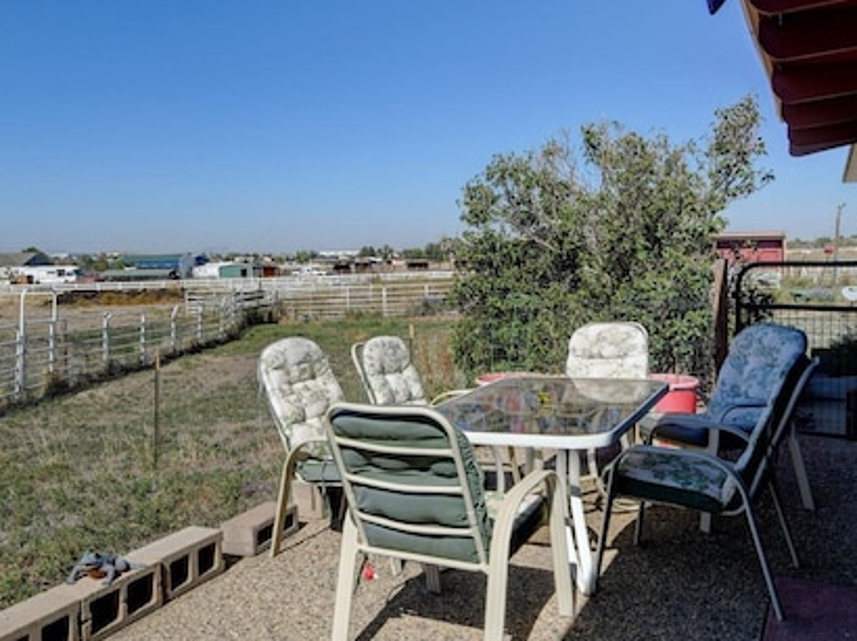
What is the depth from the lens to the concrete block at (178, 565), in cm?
297.7
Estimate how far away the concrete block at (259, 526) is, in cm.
331.6
